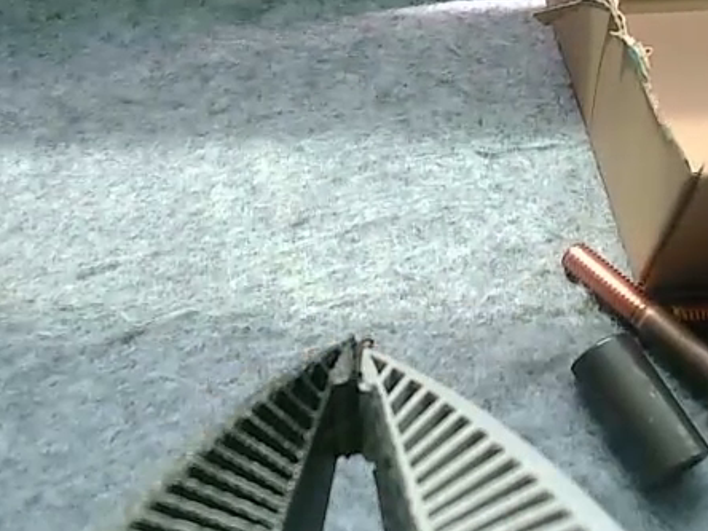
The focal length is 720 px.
The depth of the loose sleeve at (641, 409) is 16.6 cm.
The estimated depth of the loose bolt at (683, 353) from the camera is 18.1 cm.
A straight line from the grey carpet at (133, 106) to the loose bolt at (683, 353) would be 19.7 cm long.
Of the two, the grey carpet at (133, 106) and the spot at pixel (120, 297), the farther is the grey carpet at (133, 106).
The real-world distance between the loose sleeve at (641, 409) and the spot at pixel (270, 196) is approximately 12.7 cm.
Between the spot at pixel (298, 389) and the spot at pixel (195, 407), the one that comes first in depth is the spot at pixel (298, 389).
